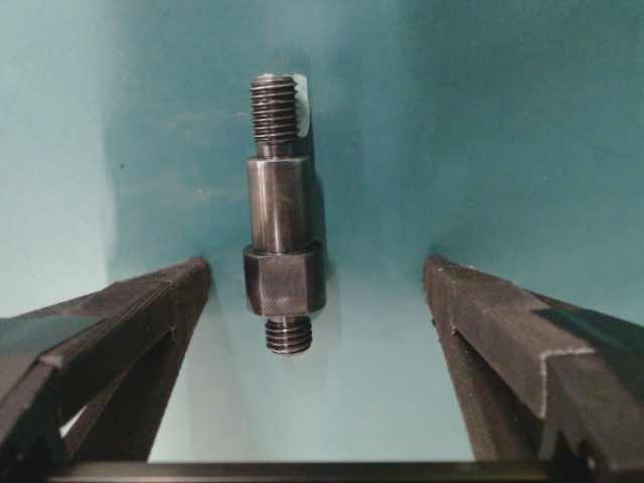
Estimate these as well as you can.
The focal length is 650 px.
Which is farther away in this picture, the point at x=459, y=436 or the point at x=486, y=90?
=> point at x=459, y=436
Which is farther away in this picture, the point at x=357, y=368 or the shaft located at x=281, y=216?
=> point at x=357, y=368
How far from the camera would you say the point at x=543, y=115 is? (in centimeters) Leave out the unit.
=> 16
